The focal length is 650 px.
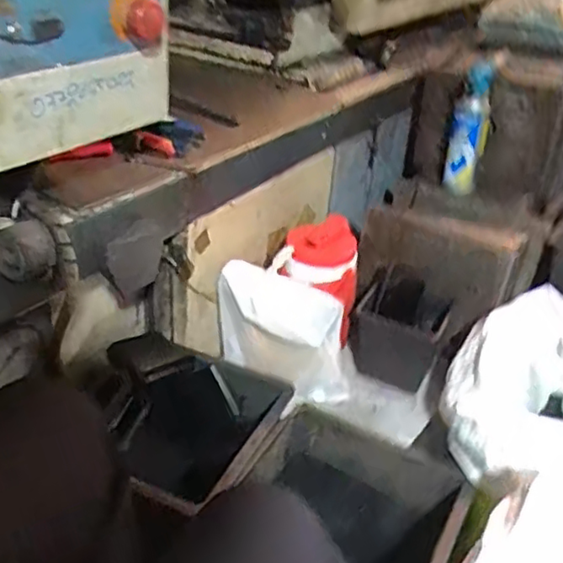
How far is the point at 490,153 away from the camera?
1324mm

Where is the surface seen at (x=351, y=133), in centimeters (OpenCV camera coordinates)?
(12.9, -27.4, 121.0)

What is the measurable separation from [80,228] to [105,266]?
58mm

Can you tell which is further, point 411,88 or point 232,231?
point 411,88

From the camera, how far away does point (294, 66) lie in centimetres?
118.6

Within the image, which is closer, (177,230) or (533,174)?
(177,230)

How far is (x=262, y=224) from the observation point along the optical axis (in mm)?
1036

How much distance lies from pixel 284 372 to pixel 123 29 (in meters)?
0.519

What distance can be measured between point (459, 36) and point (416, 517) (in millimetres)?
1149

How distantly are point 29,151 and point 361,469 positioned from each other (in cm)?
57.8

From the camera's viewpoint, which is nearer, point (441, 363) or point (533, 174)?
point (441, 363)

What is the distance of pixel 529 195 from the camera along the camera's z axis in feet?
4.436

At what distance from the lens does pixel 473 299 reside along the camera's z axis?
0.994 m

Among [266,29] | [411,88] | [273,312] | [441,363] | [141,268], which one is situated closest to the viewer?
[141,268]

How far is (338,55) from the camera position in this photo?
4.165 ft

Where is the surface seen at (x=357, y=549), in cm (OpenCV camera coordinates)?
(10.0, 35.6, 86.4)

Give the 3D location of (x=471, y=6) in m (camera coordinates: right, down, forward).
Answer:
(0.454, -0.656, 1.568)

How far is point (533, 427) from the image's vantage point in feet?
2.716

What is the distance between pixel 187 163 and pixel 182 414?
342mm

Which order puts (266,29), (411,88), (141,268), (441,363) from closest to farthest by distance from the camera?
(141,268) < (441,363) < (266,29) < (411,88)

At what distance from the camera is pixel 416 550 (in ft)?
2.741

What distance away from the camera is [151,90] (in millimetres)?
688

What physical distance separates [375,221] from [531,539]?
1.675ft
